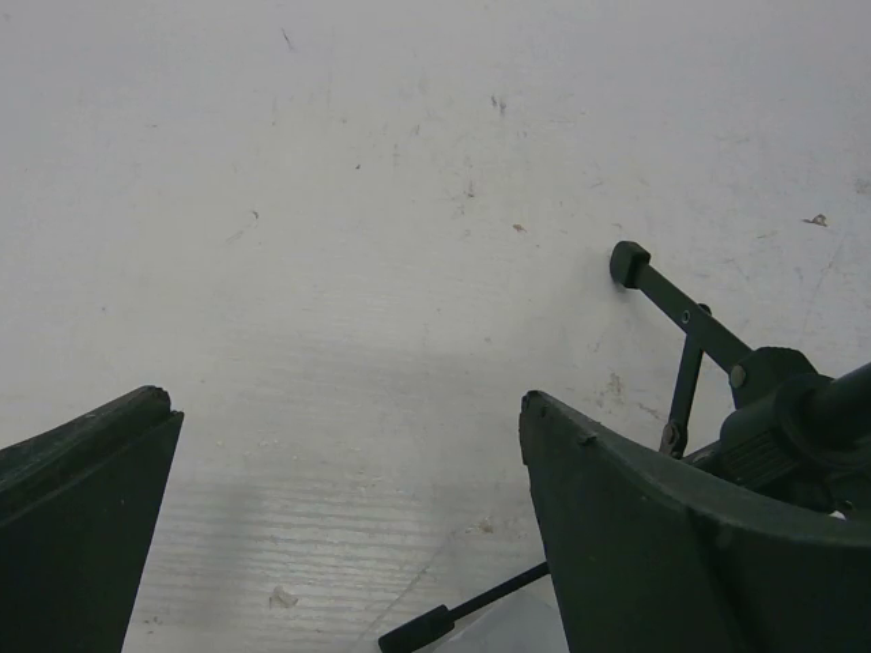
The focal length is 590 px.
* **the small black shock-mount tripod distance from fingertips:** 4.1 inches
